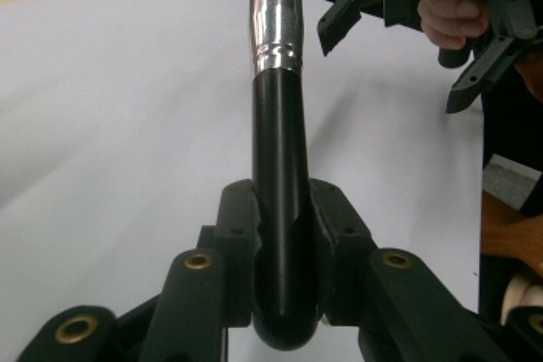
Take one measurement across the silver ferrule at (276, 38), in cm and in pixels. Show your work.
Real span ≈ 1.9 cm
Edges: (252, 38), (303, 38)
Apparent span = 303 − 252 = 51 px
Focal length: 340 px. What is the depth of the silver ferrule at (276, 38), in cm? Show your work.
Distance from the camera = focal length × real span ÷ apparent span = 340 × 1.9 ÷ 51 = 12.7 cm
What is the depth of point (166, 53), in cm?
34.2
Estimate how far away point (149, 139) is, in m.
0.252
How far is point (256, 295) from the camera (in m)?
0.087
